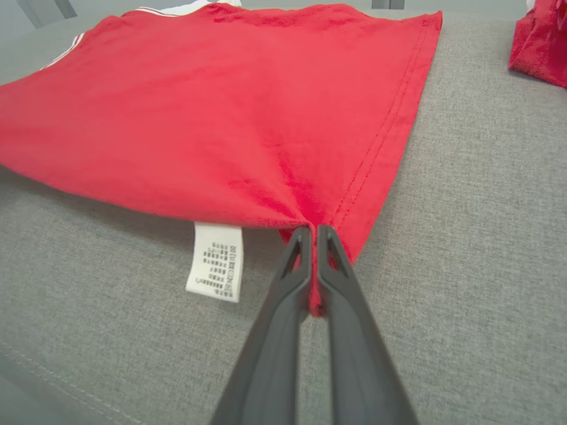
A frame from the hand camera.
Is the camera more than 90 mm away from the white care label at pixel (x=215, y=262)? yes
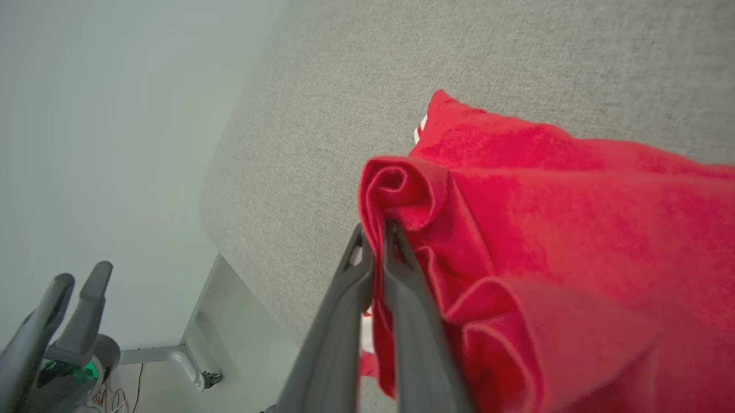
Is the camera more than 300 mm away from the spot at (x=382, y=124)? no
